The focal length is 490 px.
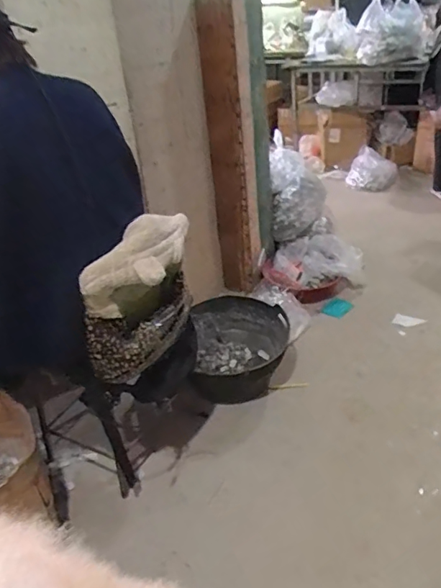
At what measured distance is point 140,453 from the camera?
1463 millimetres

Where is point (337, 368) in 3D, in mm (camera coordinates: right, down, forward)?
(416, 267, 1753)

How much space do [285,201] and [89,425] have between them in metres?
1.329

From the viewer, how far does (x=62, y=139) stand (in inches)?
44.33

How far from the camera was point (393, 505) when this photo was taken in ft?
4.291

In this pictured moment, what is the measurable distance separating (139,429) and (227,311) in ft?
1.809

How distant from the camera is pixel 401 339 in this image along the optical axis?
190.2 cm

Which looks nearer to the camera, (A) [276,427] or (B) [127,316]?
(B) [127,316]

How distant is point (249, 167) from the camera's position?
6.518 feet

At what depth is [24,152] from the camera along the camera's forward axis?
1109mm

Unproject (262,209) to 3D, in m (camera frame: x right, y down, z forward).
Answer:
(0.194, -0.394, 2.282)

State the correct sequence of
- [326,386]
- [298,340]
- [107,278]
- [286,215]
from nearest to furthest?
[107,278]
[326,386]
[298,340]
[286,215]

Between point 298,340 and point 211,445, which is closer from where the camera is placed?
point 211,445

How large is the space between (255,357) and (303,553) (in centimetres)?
71.2

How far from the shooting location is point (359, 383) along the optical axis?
1697 millimetres

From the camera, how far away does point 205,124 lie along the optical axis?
1.904 m

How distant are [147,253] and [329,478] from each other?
830 millimetres

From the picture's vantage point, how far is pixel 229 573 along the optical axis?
121.6 cm

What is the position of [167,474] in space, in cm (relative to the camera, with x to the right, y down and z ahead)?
(-15.3, 52.0, 143.6)

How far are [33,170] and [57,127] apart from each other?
11.0cm

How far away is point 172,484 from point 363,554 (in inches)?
21.17

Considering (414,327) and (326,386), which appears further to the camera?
(414,327)

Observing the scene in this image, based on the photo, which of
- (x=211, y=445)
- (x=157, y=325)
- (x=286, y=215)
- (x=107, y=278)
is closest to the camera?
(x=107, y=278)
